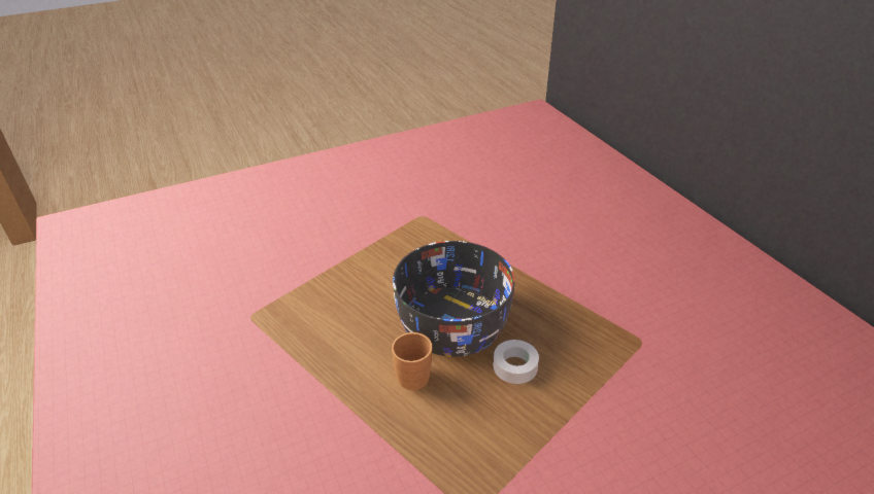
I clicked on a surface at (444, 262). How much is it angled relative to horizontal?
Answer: 83°
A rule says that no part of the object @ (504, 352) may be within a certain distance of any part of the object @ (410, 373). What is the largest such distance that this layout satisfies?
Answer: 7.8 cm
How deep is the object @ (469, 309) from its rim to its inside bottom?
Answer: 7.3 cm
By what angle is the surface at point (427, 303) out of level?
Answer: 0°
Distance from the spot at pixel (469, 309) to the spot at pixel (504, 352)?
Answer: 10.0 cm
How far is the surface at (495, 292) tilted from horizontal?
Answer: 74°
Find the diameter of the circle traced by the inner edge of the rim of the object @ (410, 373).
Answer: 4.3 cm
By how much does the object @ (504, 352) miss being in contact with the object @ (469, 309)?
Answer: 1.2 cm
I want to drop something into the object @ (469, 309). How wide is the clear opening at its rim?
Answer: 15.0 cm
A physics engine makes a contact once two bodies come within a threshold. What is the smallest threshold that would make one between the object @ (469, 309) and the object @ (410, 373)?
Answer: 1.1 cm
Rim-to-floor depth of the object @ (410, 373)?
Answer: 5.3 cm
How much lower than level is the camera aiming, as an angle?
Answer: 38°
